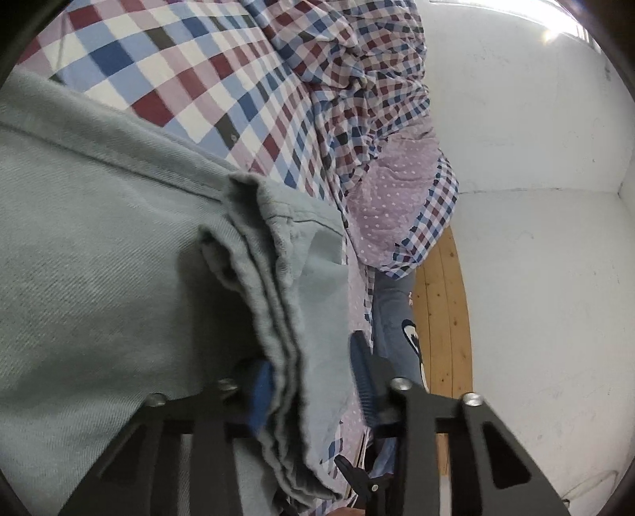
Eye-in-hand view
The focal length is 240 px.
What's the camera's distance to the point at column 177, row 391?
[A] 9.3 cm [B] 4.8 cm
A
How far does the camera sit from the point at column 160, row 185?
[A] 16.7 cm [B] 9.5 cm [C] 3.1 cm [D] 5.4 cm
B
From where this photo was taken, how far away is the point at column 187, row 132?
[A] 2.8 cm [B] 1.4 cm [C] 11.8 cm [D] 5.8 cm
C
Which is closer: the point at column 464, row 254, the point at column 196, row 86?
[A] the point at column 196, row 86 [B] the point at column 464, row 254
A
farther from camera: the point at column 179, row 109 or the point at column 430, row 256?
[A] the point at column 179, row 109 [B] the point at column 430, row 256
B
